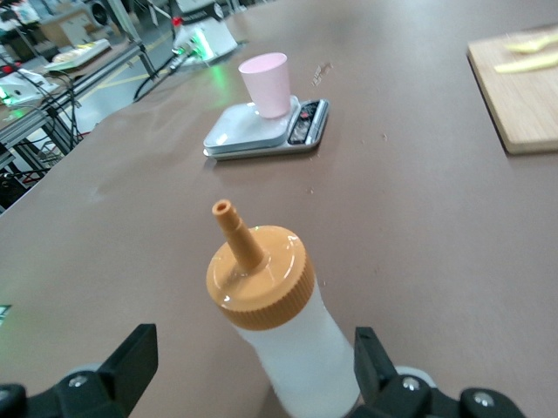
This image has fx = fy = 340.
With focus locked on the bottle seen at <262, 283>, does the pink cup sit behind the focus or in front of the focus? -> behind the focus
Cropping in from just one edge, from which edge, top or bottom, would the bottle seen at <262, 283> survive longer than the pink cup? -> top
